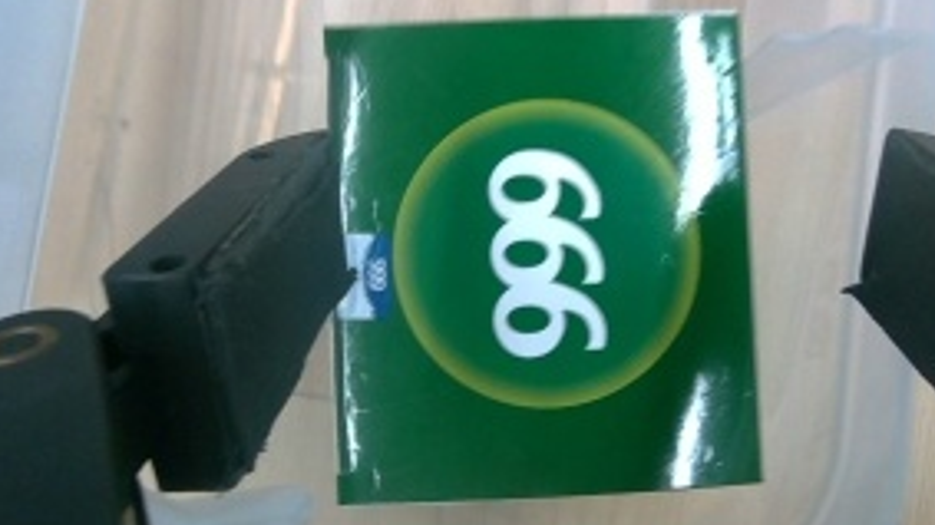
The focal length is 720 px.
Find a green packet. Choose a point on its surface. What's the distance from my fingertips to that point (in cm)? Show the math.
Where the fingertips would meet: pixel (622, 204), depth ≈ 11.2 cm
Green packet: pixel (546, 378), depth ≈ 13.0 cm
Ahead = object depth - fingertip depth = 13.0 - 11.2 = 1.8 cm
Right of the fingertips ≈ -1.2 cm
Down from the fingertips ≈ 3.2 cm
Total distance = √(ahead² + right² + down²) = √(1.8² + (-1.2)² + 3.2²) = 3.9 cm
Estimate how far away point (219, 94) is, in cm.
21.1
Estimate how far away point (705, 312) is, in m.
0.131
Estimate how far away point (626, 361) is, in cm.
13.0
